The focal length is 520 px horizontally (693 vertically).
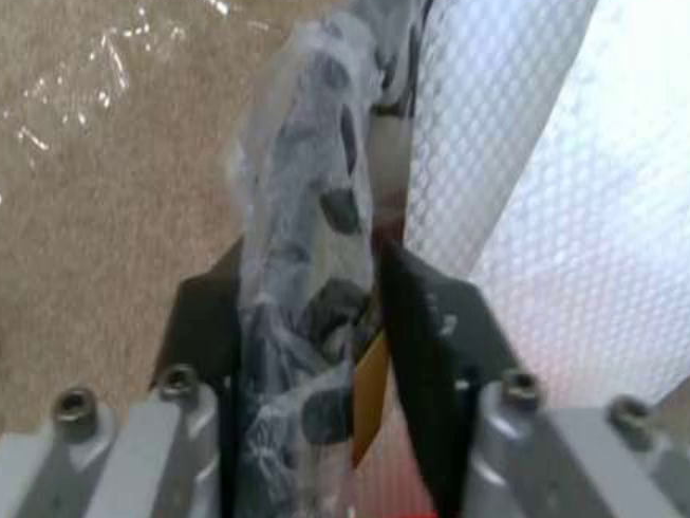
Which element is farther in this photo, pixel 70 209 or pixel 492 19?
pixel 70 209

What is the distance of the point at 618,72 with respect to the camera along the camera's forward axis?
0.128 m

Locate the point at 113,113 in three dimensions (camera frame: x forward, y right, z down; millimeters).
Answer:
(360, -168, -80)

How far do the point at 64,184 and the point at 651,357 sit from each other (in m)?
0.335

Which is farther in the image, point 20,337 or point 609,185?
point 20,337

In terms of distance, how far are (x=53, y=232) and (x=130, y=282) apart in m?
0.057

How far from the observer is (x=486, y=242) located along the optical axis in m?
0.141

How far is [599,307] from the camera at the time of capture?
0.151 meters

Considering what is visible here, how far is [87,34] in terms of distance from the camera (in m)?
0.367

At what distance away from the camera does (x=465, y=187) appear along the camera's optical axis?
13.4cm

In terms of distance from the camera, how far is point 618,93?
5.10 inches

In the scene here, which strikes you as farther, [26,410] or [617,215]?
[26,410]

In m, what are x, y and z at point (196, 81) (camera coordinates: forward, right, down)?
(0.393, -0.116, -0.103)

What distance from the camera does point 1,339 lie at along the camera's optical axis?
0.297 metres

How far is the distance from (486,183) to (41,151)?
0.317 metres

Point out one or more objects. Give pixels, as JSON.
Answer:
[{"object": "bunched liner", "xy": [303, 324]}]

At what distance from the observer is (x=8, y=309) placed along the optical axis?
303 millimetres

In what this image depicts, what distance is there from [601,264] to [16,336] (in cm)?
31.7
